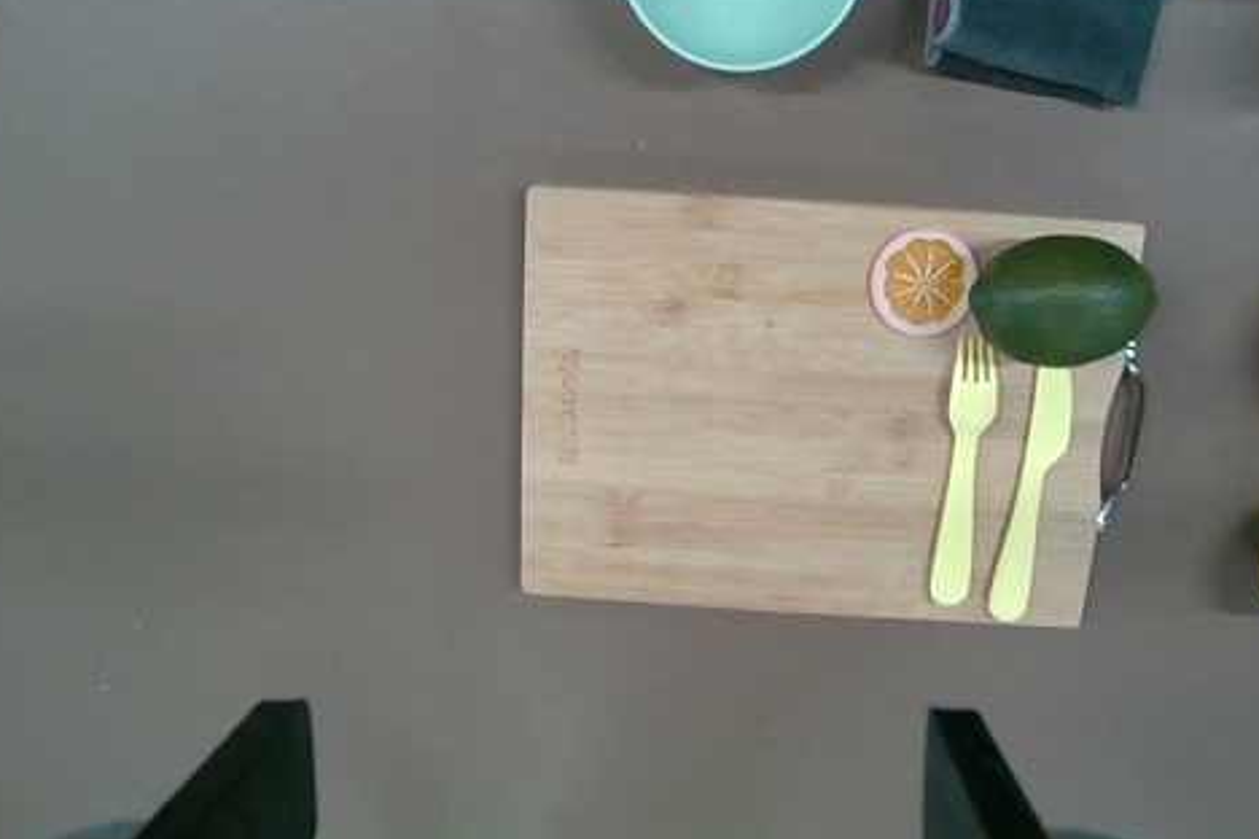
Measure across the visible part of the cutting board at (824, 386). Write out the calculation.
Physical span ≈ 23.5 cm
Edges: (811, 610), (835, 205)
Apparent span = √((835 - 811)² + (610 - 205)²) = 406 px
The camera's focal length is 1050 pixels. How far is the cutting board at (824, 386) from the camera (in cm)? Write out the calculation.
Depth = focal length × physical span / apparent span = 1050 × 23.5 / 406 = 60.8 cm
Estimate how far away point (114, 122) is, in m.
0.56
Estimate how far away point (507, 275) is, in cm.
57.8
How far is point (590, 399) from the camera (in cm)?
57.9
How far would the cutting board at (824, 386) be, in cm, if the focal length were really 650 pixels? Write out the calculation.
Depth = focal length × physical span / apparent span = 650 × 23.5 / 406 = 37.6 cm
